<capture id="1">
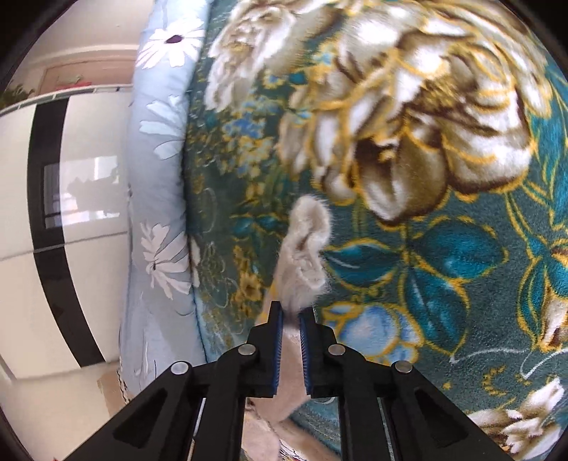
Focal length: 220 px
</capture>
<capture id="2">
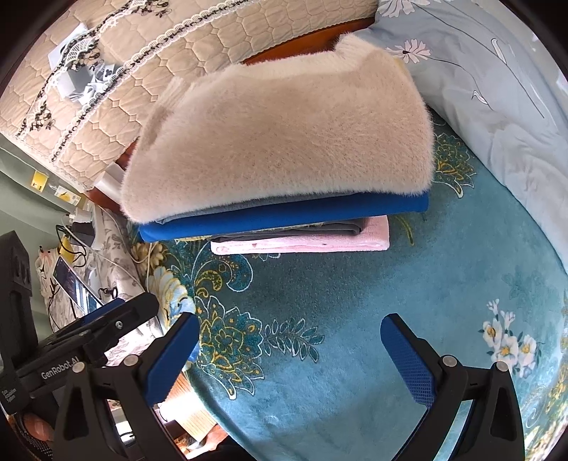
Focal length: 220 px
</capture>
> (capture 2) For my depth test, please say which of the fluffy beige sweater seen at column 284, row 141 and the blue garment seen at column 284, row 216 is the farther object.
the blue garment
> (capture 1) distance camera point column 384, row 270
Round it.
14 cm
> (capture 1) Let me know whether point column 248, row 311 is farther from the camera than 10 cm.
yes
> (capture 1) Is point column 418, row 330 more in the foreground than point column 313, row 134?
yes
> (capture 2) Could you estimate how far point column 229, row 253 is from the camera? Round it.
38 cm
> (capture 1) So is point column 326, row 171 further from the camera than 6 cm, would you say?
yes
